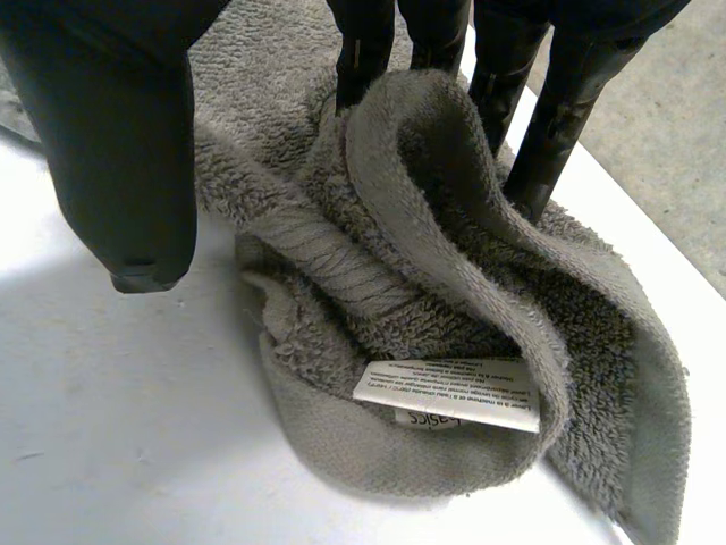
Operator: the camera and the surface at x=680, y=149 more than 400 mm apart?
Robot: Yes.
Operator: In this picture, how far from the camera is the surface at x=674, y=221? Use a full sentence.
Robot: The surface at x=674, y=221 is at a depth of 529 mm.
Operator: If I drew a straight line from the surface at x=670, y=249 to the surface at x=680, y=149, how long would it be? Use a full sentence.
Robot: The distance from the surface at x=670, y=249 to the surface at x=680, y=149 is 114 mm.
Operator: What's the as-the-crow-flies distance from the surface at x=614, y=228 to the surface at x=681, y=122? Use a full sentence.
Robot: A straight line from the surface at x=614, y=228 to the surface at x=681, y=122 would be 194 mm long.
Operator: Please report the distance between the lens and the surface at x=668, y=118. Use a full sentence.
Robot: The surface at x=668, y=118 has a depth from the camera of 501 mm.
Operator: depth from camera for the surface at x=681, y=122
Use a full sentence.
Robot: The range from the camera to the surface at x=681, y=122 is 495 mm.
